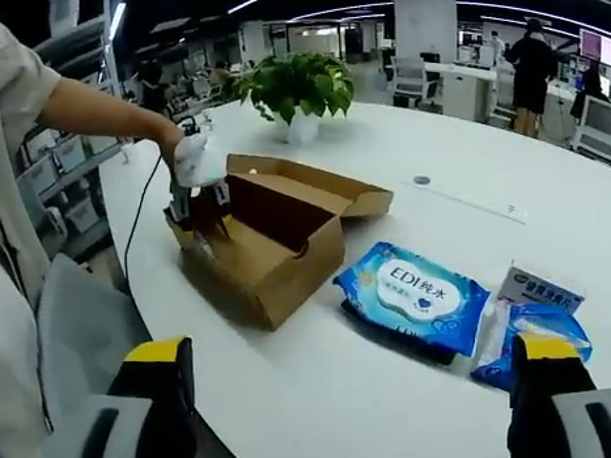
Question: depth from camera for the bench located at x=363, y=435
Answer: 0.215 m or so.

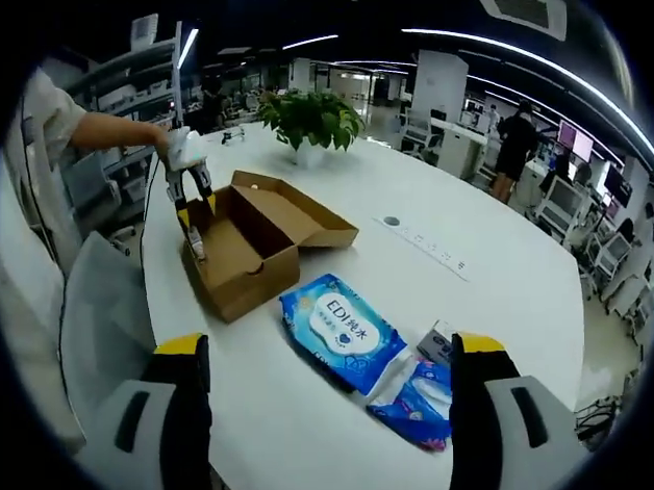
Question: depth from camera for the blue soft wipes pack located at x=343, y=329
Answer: 0.289 m or so.

